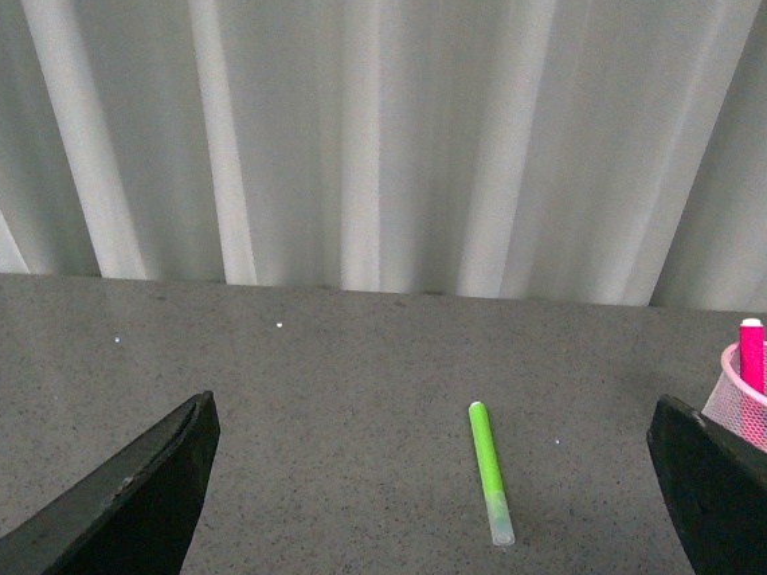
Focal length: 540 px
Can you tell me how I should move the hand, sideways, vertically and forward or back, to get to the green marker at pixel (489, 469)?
7.7 centimeters right / 24.9 centimeters down / 21.7 centimeters forward
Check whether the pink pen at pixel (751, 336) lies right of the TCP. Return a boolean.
True
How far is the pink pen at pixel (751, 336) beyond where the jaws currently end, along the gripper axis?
24.3 centimeters
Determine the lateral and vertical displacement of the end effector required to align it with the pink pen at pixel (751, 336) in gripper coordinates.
26.1 centimeters right / 14.4 centimeters down
